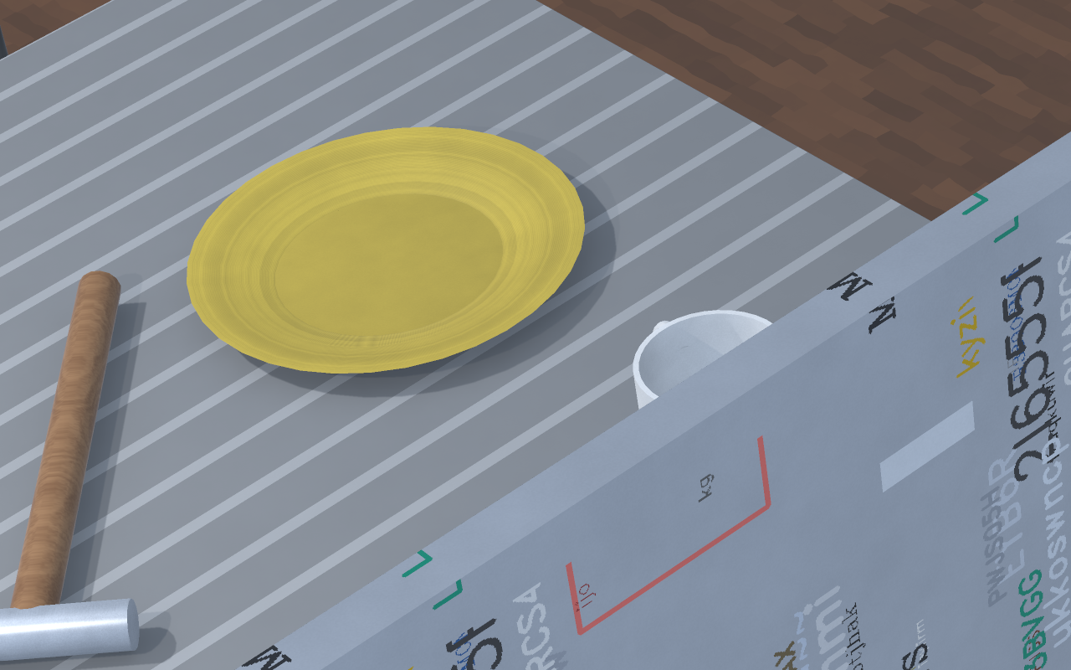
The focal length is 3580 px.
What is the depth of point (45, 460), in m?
1.951
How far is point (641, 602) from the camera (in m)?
1.177
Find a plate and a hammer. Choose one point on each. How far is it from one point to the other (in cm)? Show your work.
Plate: at (385, 249), depth: about 209.1 cm
Hammer: at (59, 501), depth: about 192.1 cm
Offset across the image: about 21.7 cm
Depth offset = 209.1 - 192.1 = 17.0 cm
Straight-line distance = sqrt(offset across the image^2 + depth offset^2) = sqrt(21.7^2 + 17.0^2) = 27.6 cm
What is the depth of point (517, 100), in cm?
220.0
